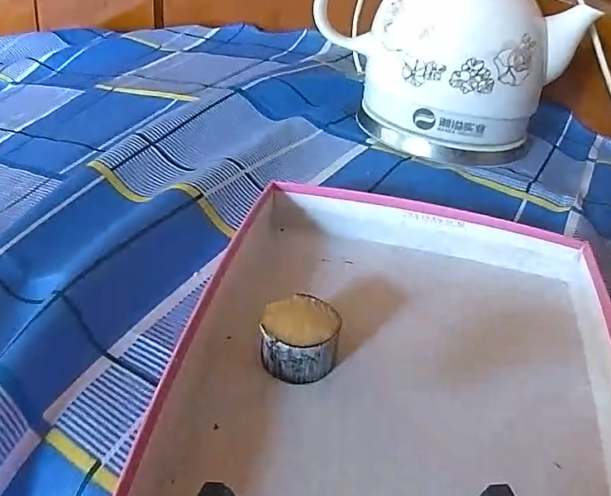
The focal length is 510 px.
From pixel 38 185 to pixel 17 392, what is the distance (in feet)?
0.739

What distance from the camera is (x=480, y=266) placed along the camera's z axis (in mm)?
283

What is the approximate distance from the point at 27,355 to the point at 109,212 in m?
0.141

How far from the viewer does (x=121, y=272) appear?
0.814ft

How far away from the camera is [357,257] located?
28.4 cm

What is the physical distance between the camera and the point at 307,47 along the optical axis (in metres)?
0.625

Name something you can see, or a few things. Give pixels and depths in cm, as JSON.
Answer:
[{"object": "bed", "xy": [45, 213], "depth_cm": 29.9}, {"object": "white kettle", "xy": [454, 56], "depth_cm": 35.0}]

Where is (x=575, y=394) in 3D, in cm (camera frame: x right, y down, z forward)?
(12.9, 6.6, 21.0)

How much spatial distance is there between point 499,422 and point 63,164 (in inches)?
14.66

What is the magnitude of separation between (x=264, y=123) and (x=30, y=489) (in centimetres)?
33.1

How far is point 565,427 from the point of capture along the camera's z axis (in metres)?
0.195

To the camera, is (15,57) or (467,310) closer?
(467,310)

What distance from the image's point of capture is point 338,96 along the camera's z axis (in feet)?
1.581

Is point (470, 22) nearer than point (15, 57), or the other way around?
point (470, 22)

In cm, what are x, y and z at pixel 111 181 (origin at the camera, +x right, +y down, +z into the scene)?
(-13.4, -5.1, 33.5)

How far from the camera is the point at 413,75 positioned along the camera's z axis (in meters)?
0.371

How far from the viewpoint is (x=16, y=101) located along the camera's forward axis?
20.80 inches
